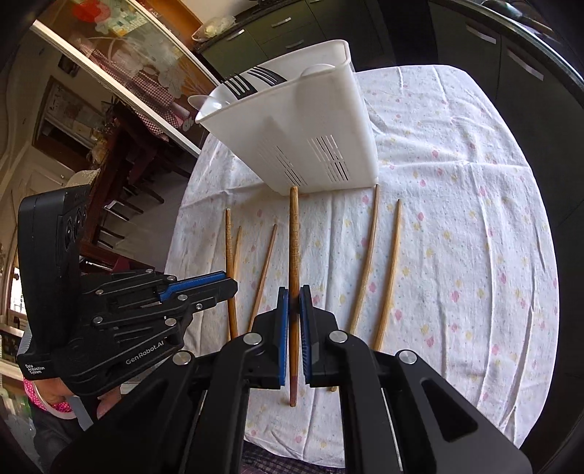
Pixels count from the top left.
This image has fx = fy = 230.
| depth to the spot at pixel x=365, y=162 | 7.4in |
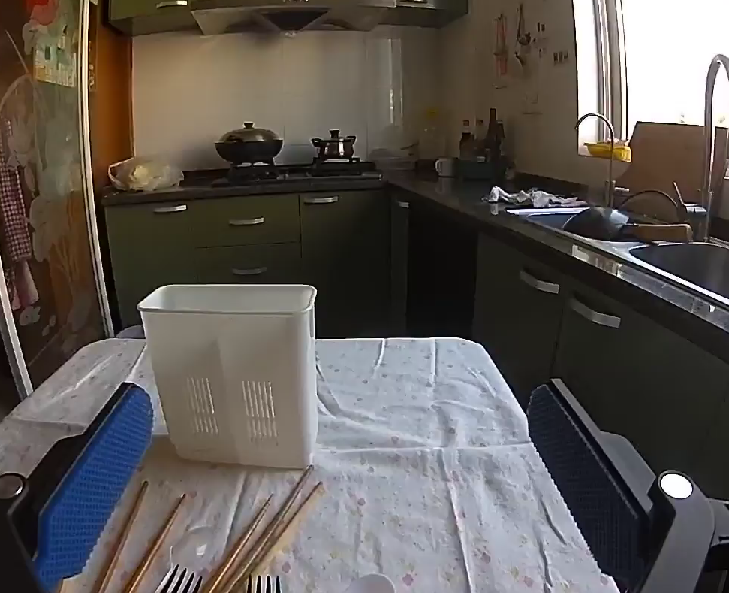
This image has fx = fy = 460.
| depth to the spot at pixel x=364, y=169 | 94.7in |
